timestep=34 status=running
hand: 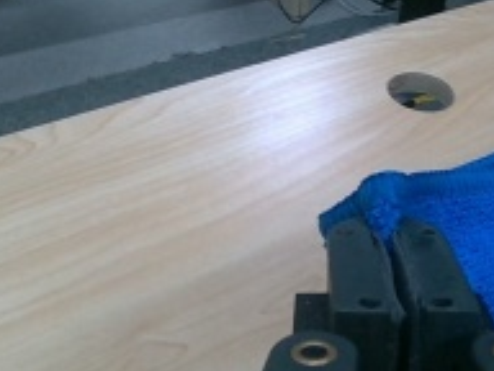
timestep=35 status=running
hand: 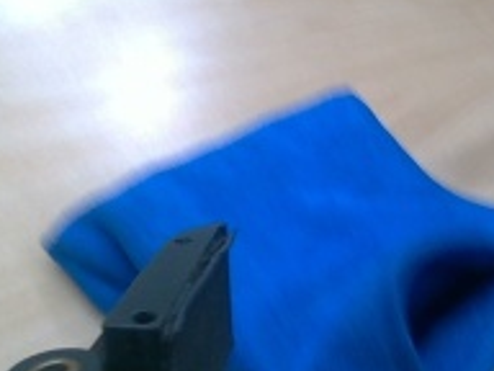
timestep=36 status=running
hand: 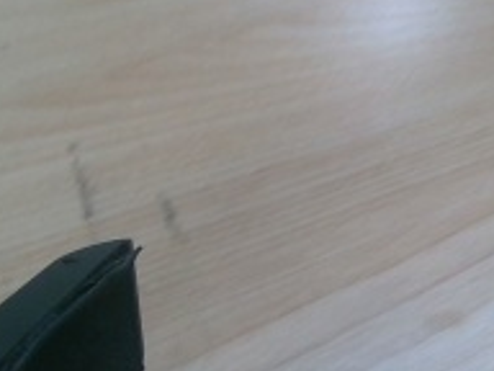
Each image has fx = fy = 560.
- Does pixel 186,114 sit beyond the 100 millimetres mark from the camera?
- Yep.
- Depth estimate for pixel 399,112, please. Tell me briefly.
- 177 millimetres or so.
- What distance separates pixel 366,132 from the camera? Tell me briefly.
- Roughly 173 millimetres from the viewpoint.
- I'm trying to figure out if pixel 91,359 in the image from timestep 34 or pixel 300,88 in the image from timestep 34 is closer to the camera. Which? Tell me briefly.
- Looks like pixel 91,359 in the image from timestep 34.
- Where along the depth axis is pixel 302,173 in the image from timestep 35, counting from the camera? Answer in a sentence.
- Pixel 302,173 in the image from timestep 35 sits about 238 millimetres away.
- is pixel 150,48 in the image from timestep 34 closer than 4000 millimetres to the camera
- Yep.
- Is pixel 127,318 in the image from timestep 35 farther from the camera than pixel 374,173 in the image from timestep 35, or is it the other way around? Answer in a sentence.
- Pixel 374,173 in the image from timestep 35 is the more distant one.
